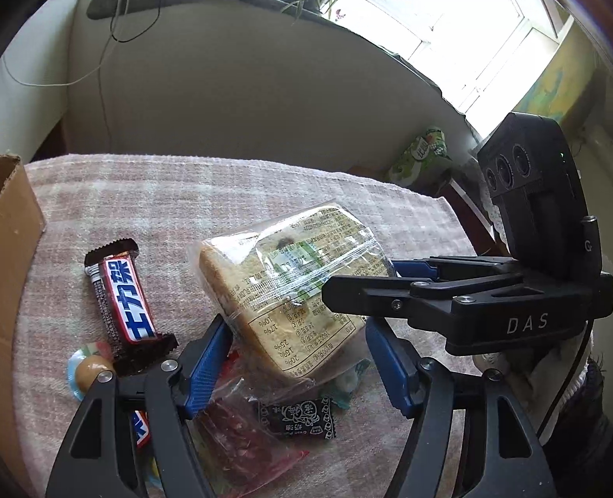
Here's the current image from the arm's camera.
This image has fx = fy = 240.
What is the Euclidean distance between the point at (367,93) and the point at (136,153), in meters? 0.673 meters
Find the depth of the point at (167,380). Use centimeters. 6.0 centimeters
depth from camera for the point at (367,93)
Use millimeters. 581 millimeters
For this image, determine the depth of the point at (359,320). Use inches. 5.0 inches
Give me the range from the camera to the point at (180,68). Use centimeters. 36.8 centimeters
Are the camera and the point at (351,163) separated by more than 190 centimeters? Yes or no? No
